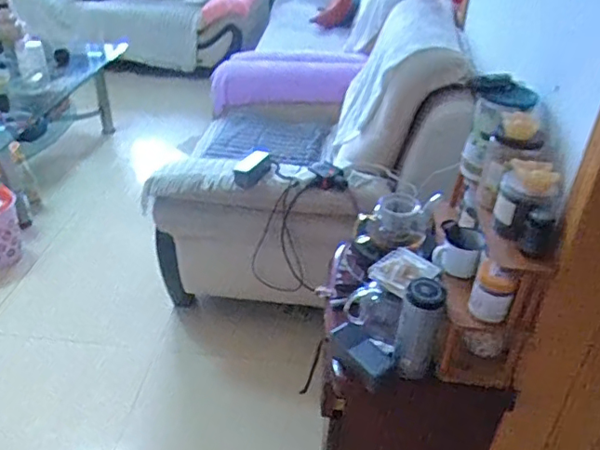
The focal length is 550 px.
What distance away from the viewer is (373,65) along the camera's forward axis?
168.0 cm

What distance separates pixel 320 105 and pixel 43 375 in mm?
1376

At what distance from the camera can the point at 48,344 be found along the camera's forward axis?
5.675ft

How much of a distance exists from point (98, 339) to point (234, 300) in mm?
455

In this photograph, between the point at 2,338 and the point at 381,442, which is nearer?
the point at 381,442

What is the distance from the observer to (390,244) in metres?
1.136

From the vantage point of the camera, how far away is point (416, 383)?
982 millimetres

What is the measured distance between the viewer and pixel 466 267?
3.263 feet

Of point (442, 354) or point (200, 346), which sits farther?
point (200, 346)

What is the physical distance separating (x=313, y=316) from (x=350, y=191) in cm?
41.0

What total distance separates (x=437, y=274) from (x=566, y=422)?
37.1cm

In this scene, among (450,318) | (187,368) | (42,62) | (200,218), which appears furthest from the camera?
(42,62)

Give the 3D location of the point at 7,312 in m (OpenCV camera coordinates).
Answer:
(-0.953, 0.287, 1.805)

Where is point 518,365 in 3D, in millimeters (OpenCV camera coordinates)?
(374, 241, 947)

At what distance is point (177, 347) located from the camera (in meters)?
1.704

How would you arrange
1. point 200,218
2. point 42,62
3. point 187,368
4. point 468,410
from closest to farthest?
point 468,410 < point 200,218 < point 187,368 < point 42,62

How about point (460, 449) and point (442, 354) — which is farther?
point (460, 449)

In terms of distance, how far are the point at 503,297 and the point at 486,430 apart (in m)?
0.344

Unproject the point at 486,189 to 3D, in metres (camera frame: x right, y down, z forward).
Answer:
(0.321, -0.062, 0.955)

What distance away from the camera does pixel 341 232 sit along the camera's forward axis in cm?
143.7

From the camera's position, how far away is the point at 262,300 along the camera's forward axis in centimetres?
164.1

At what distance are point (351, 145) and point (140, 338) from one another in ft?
2.920

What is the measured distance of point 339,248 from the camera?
1.334 meters
